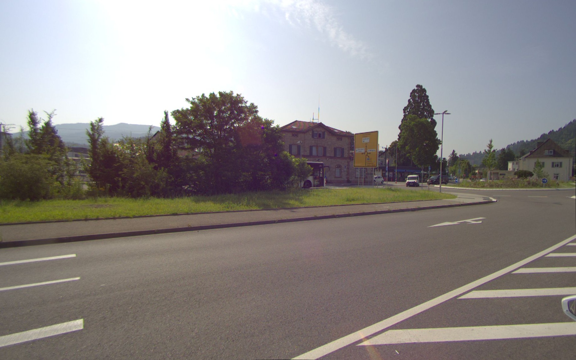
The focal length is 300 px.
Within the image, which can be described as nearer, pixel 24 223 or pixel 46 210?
pixel 24 223

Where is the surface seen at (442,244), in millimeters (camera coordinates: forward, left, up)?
(6977, -3595, -1419)

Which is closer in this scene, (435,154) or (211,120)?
(211,120)

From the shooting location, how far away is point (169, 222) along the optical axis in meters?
8.88

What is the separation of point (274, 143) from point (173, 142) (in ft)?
25.0

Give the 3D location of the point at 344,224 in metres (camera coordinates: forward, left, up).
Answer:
(9.85, -1.80, -1.37)

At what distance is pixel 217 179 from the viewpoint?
19998 mm

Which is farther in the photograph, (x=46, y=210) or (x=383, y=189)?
(x=383, y=189)

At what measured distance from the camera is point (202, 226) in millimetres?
9132

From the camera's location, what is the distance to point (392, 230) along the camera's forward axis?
29.0 ft

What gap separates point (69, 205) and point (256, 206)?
6.83 meters

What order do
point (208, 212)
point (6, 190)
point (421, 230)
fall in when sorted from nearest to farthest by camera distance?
point (421, 230) → point (208, 212) → point (6, 190)

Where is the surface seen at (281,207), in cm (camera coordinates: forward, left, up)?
(1315, 40, -106)

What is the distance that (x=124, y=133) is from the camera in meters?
18.8

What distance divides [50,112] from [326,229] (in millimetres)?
16434

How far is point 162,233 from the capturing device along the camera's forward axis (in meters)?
8.01

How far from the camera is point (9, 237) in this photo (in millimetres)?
6691

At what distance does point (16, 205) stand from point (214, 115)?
418 inches

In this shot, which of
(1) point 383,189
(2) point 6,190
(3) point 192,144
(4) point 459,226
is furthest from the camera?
(1) point 383,189

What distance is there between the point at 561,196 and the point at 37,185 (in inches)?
1436

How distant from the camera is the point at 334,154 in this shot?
5474cm

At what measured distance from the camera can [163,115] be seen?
1889 cm

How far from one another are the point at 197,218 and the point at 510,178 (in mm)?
46613
